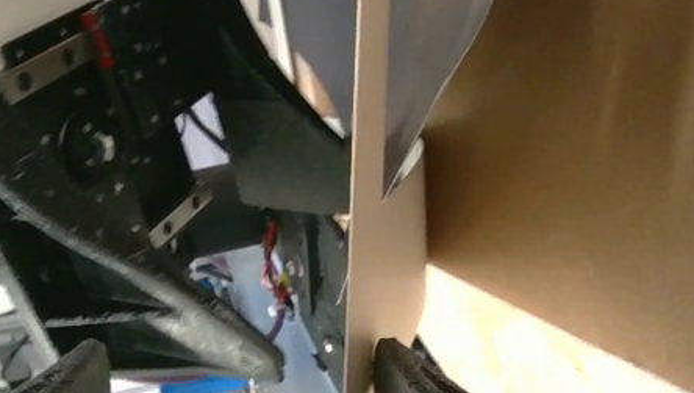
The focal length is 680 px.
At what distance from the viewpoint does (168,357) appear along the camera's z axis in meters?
0.211

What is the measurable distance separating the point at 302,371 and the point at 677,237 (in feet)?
1.358

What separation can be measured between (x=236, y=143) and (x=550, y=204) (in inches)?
5.77

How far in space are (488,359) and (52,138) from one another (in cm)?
16.8

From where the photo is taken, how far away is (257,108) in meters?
0.269

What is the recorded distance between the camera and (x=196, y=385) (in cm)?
85.3

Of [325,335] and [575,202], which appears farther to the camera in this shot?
[325,335]

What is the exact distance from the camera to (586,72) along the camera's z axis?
0.499 ft

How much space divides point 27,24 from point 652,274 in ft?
0.649

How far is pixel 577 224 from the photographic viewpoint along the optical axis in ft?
0.542

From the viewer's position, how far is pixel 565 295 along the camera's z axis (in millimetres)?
176

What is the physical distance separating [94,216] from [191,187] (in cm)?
10.0

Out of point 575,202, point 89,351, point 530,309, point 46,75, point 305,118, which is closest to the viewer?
point 89,351

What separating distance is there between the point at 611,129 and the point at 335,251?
0.239 m

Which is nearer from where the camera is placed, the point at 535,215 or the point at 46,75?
the point at 535,215

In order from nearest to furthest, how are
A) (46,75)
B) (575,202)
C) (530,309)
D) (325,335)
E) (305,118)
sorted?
(575,202)
(530,309)
(46,75)
(305,118)
(325,335)

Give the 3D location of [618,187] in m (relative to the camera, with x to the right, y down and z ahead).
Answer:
(0.056, -0.002, 0.150)

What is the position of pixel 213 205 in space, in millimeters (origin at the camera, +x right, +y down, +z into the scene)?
(-90, 6, 450)

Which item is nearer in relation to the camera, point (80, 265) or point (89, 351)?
point (89, 351)

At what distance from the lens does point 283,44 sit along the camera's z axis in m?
0.388

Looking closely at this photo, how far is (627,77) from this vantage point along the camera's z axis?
5.57 inches

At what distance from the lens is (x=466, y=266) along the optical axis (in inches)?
8.85

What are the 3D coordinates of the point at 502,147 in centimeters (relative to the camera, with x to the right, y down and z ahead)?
(4.1, -1.3, 19.0)
